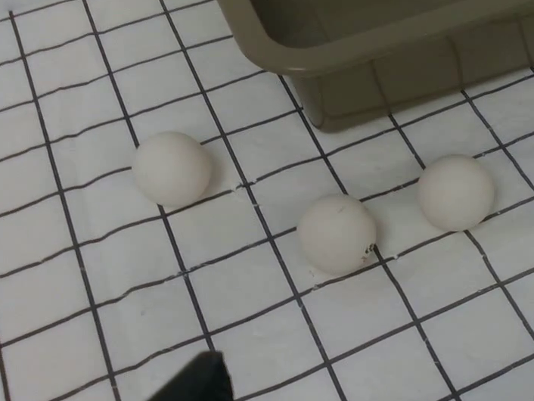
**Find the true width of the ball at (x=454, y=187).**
about 1.5 in

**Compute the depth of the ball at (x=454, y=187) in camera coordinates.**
about 13.6 in

